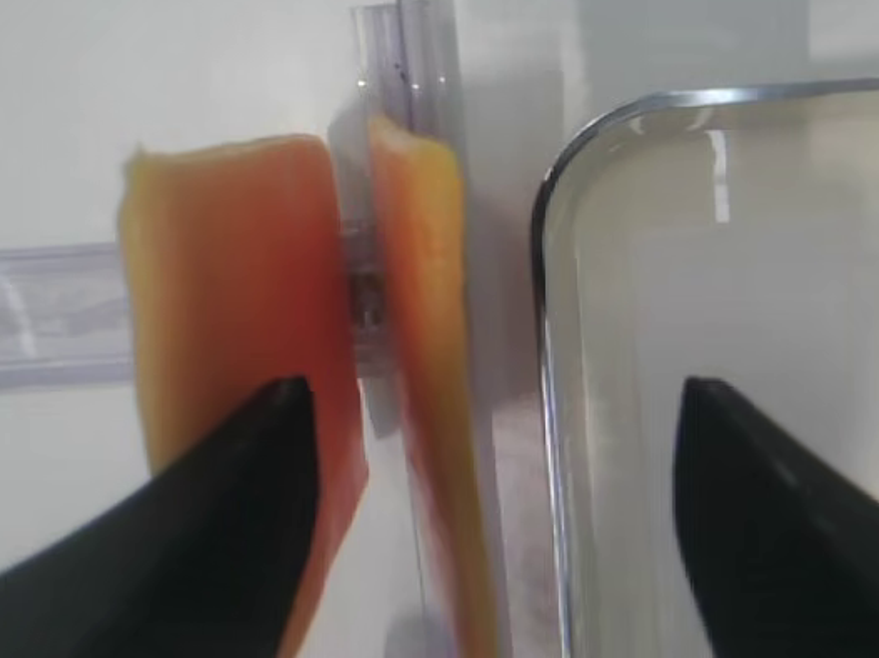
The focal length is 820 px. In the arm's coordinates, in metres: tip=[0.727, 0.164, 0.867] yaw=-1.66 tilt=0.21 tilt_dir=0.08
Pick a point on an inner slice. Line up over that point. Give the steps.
Inner slice: at (429, 360)
Going straight down, the gripper lands at: (495, 410)
Offset right in the picture ≈ -0.008 m
Offset up in the picture ≈ 0.012 m
Picture right, in the arm's axes = (cos(yaw), sin(yaw)) = (cos(-1.66), sin(-1.66)) = (-0.089, -0.996)
Picture up, in the arm's axes = (-sin(yaw), cos(yaw)) = (0.996, -0.089)
Move = offset right × picture right + offset up × picture up = -0.008 × (-0.089, -0.996) + 0.012 × (0.996, -0.089) = (0.013, 0.007) m
Goal = tip + move = (0.727, 0.164) + (0.013, 0.007) = (0.740, 0.171) m
Length of the move = √(0.013² + 0.007²) = 0.015 m
Already lined up (within 0.02 m)? 0.015 < 0.02, so yes
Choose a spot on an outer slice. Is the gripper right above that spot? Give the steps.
Outer slice: at (229, 292)
Going straight down, the gripper lands at: (495, 410)
Offset right in the picture ≈ -0.037 m
Offset up in the picture ≈ 0.019 m
Picture right, in the arm's axes = (cos(yaw), sin(yaw)) = (cos(-1.66), sin(-1.66)) = (-0.089, -0.996)
Picture up, in the arm's axes = (-sin(yaw), cos(yaw)) = (0.996, -0.089)
Move = offset right × picture right + offset up × picture up = -0.037 × (-0.089, -0.996) + 0.019 × (0.996, -0.089) = (0.022, 0.035) m
Goal = tip + move = (0.727, 0.164) + (0.022, 0.035) = (0.749, 0.199) m
Length of the move = √(0.022² + 0.035²) = 0.041 m
Lined up (within 0.02 m)? 0.041 ≥ 0.02, so no
